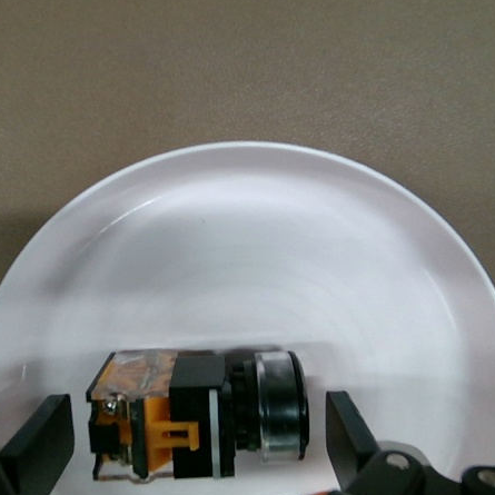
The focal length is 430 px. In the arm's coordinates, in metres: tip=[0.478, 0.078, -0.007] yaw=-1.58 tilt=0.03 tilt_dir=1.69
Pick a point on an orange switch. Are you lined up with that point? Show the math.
Orange switch: pixel (197, 415)
Going straight down, the gripper lands at: (198, 401)
Offset right in the image ≈ 0.003 m
Offset up in the image ≈ 0.014 m, after correcting for the viewing angle (in raw pixels, the point is below the landing spot)
Image right, in the arm's axes = (cos(yaw), sin(yaw)) = (cos(-1.58), sin(-1.58)) = (-0.009, -1.000)
Image up, in the arm's axes = (-sin(yaw), cos(yaw)) = (1.000, -0.009)
Move = offset right · image right + offset up · image up = 0.003 · (-0.009, -1.000) + 0.014 · (1.000, -0.009) = (0.014, -0.003) m
New position = tip + move = (0.478, 0.078) + (0.014, -0.003) = (0.492, 0.075) m
Length of the move = √(0.014² + (-0.003)²) = 0.014 m
Lined up (within 0.02 m)? 0.014 < 0.02, so yes
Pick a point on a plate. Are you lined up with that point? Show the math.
Plate: pixel (247, 254)
Going straight down, the gripper lands at: (198, 401)
Offset right in the image ≈ 0.018 m
Offset up in the image ≈ 0.057 m
Image right, in the arm's axes = (cos(yaw), sin(yaw)) = (cos(-1.58), sin(-1.58)) = (-0.009, -1.000)
Image up, in the arm's axes = (-sin(yaw), cos(yaw)) = (1.000, -0.009)
Move = offset right · image right + offset up · image up = 0.018 · (-0.009, -1.000) + 0.057 · (1.000, -0.009) = (0.057, -0.019) m
New position = tip + move = (0.478, 0.078) + (0.057, -0.019) = (0.535, 0.059) m
Length of the move = √(0.057² + (-0.019)²) = 0.060 m
Lined up (within 0.02 m)? 0.060 ≥ 0.02, so no
